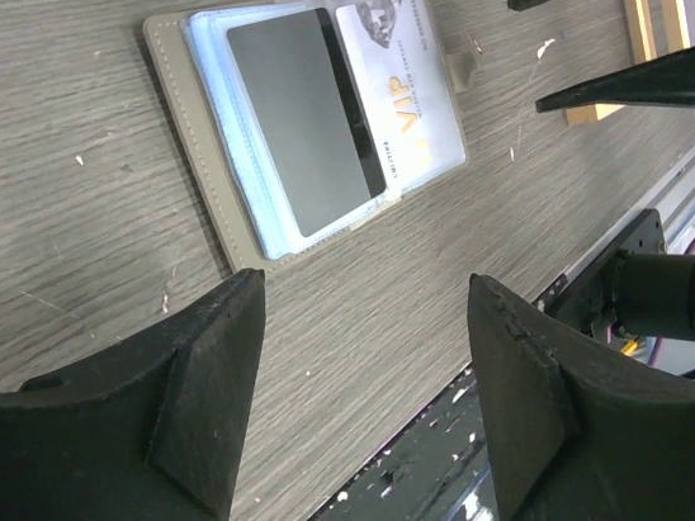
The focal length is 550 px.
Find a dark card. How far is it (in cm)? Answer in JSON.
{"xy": [298, 122], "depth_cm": 22.3}
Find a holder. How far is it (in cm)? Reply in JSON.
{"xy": [206, 185], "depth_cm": 20.3}
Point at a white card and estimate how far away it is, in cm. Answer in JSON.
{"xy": [401, 83], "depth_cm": 26.2}
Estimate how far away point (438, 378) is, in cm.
29.6
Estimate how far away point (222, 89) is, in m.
0.200
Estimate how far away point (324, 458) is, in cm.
24.3
